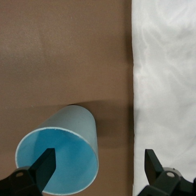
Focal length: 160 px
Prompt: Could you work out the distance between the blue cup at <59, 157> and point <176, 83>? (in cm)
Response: Roughly 17.1 centimetres.

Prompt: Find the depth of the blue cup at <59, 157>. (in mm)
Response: I'd say 200 millimetres.

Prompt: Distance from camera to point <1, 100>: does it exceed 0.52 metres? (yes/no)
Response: No.

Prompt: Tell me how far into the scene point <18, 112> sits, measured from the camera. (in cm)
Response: Roughly 22.6 centimetres from the viewpoint.

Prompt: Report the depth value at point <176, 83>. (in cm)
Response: That's 18.9 centimetres.

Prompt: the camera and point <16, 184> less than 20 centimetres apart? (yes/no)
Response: Yes.

